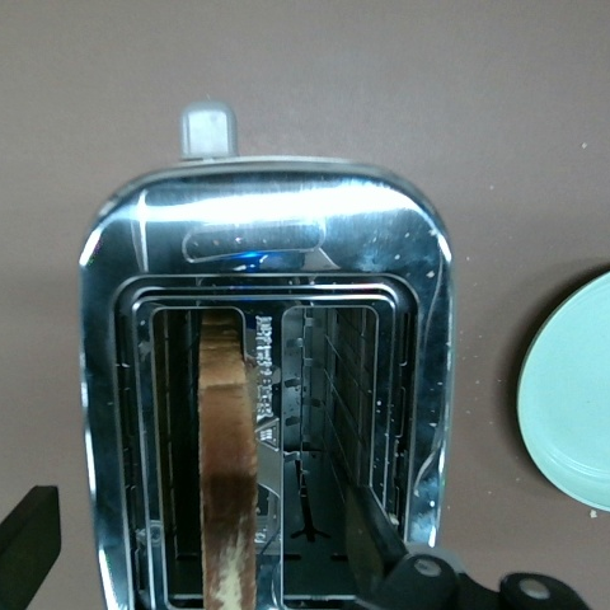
### With the picture turned half a revolution, where would the gripper lie relative to the toaster, left or right?
(1) right
(2) left
(1)

### Suppose someone pokes the pale green plate at pixel x=577, y=407 so it slides left in the picture; does it go toward the centre or away from the centre of the frame?
(1) toward the centre
(2) away from the centre
(1)

